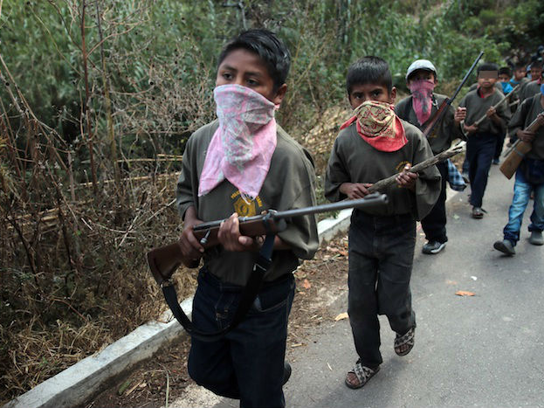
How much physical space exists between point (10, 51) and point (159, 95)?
178cm

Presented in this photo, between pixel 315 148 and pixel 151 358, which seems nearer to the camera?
pixel 151 358

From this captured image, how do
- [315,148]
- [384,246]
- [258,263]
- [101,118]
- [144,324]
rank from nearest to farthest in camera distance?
[258,263]
[384,246]
[144,324]
[101,118]
[315,148]

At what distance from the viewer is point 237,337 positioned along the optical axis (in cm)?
210

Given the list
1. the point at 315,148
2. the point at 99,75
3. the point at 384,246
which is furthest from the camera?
the point at 315,148

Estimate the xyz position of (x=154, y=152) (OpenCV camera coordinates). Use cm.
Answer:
(-123, -54, 497)

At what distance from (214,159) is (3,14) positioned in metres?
4.38

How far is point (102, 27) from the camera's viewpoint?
5.03 metres

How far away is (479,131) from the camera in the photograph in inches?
237

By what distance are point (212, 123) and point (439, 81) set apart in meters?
10.8

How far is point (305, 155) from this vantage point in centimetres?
215

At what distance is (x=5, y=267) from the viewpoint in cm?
317

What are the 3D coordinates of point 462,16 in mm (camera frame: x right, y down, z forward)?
(6112, -6030, 15504)

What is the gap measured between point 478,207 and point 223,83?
198 inches

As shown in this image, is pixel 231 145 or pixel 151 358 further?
pixel 151 358

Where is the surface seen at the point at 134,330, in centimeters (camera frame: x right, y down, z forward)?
(-97, 89, 337)

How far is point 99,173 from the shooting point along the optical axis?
14.8 ft

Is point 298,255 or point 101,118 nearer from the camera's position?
point 298,255

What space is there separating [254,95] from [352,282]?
149cm

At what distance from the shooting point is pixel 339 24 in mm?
8527

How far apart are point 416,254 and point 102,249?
3.20 metres

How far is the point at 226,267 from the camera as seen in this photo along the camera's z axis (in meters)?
2.13

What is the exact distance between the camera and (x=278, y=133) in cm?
213
